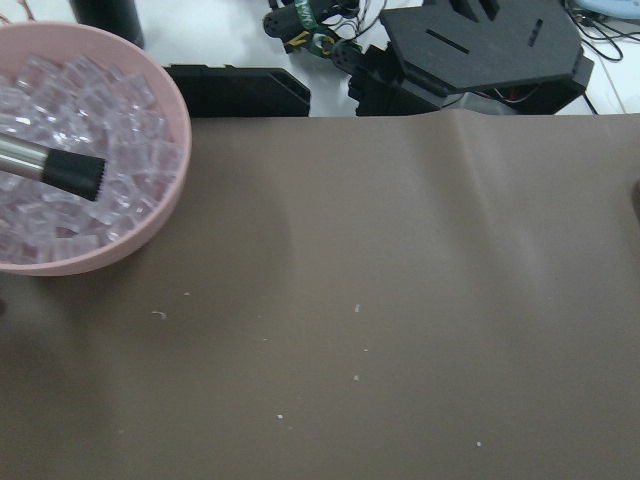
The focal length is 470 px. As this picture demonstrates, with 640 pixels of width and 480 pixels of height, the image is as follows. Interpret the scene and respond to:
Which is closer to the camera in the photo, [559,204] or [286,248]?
[286,248]

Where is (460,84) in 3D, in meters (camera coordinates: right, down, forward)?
(0.155, -0.176, 0.517)

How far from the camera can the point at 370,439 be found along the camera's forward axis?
14.96 inches

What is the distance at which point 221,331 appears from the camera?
1.286 feet

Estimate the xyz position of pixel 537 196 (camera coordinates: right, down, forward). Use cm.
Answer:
(23.2, -5.0, 49.8)

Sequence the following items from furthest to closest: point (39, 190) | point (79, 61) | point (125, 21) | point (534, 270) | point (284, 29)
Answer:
point (284, 29)
point (125, 21)
point (534, 270)
point (79, 61)
point (39, 190)

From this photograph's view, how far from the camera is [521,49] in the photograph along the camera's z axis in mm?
551

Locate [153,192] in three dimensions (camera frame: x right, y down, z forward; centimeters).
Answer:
(-13.4, -4.0, 37.2)

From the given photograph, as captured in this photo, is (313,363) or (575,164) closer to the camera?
(313,363)

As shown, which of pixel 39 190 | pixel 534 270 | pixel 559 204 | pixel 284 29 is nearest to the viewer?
pixel 39 190

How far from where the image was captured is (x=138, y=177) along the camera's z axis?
372mm

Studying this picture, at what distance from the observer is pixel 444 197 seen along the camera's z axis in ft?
1.57

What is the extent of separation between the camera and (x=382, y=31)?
649 mm

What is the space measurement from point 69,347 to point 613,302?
19.79 inches

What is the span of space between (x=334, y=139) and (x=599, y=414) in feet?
1.18

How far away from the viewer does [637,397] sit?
17.00 inches

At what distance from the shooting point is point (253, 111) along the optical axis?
0.47 meters

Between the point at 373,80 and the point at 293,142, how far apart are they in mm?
144

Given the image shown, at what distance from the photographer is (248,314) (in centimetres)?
40.1

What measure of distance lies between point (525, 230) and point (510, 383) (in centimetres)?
15.8

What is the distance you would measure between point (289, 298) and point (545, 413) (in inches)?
9.80

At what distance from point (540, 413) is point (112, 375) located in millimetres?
364

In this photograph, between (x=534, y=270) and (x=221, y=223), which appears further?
(x=534, y=270)
